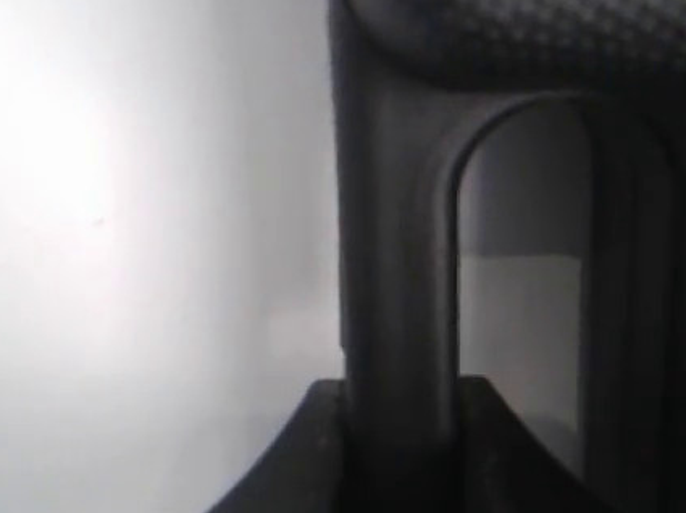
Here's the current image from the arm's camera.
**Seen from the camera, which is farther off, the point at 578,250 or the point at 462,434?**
point at 578,250

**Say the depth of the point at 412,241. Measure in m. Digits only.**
0.09

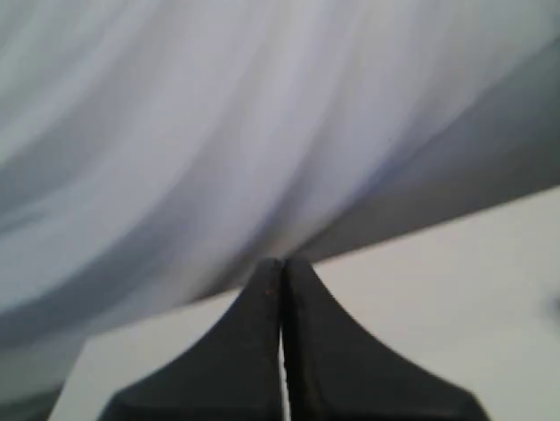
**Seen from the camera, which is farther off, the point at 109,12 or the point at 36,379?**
point at 36,379

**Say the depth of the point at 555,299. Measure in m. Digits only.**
0.52

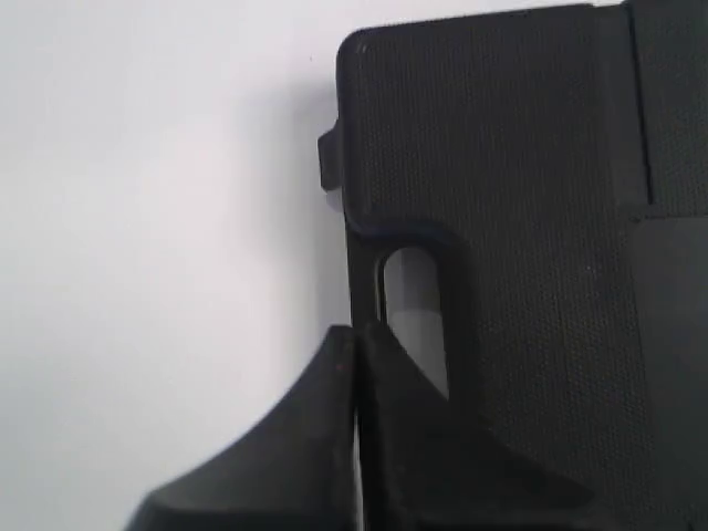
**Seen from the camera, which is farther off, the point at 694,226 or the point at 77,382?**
point at 77,382

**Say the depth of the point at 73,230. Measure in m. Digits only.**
0.28

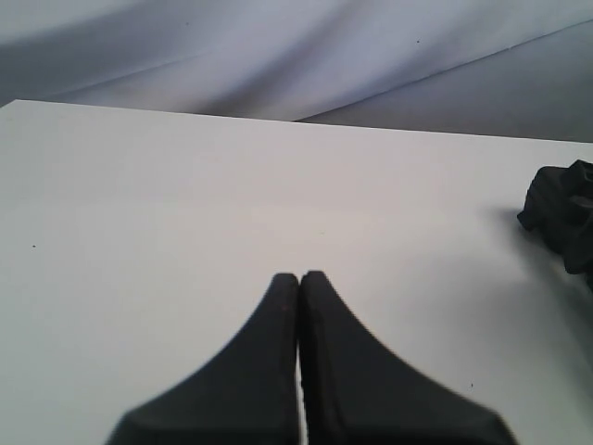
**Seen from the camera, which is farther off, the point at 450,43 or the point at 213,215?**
point at 450,43

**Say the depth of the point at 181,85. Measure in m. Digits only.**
0.91

